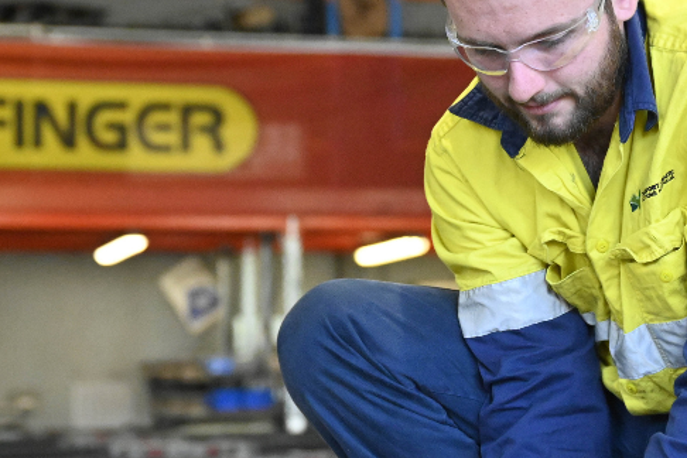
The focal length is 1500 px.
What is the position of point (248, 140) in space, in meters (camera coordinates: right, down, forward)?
(-0.50, -0.46, 7.85)

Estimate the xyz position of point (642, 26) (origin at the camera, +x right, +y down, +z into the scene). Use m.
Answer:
(0.31, -0.21, 1.56)

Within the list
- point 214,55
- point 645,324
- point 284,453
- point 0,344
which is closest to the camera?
point 645,324

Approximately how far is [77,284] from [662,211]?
8.72 meters

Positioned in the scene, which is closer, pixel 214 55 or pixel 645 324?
pixel 645 324

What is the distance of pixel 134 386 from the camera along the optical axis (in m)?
10.00

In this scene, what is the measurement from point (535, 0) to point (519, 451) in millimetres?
472

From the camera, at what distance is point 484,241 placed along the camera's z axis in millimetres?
1698

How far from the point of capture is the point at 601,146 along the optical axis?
1.64m

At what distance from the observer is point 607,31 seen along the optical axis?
1496 millimetres

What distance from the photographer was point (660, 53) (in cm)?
153

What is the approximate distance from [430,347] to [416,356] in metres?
0.02

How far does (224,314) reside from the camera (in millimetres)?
9967

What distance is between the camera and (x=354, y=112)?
7.92 meters

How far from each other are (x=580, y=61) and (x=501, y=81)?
0.29 feet

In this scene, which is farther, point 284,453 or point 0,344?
point 0,344

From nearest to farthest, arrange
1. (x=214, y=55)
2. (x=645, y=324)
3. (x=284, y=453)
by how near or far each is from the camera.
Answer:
(x=645, y=324) < (x=284, y=453) < (x=214, y=55)

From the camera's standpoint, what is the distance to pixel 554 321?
166cm

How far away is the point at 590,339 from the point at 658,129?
28cm

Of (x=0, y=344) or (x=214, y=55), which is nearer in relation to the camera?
(x=214, y=55)

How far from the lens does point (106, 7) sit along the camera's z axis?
9986 mm

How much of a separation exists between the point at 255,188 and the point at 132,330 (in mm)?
2505

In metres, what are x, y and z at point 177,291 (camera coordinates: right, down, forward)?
(-1.10, 0.42, 9.97)
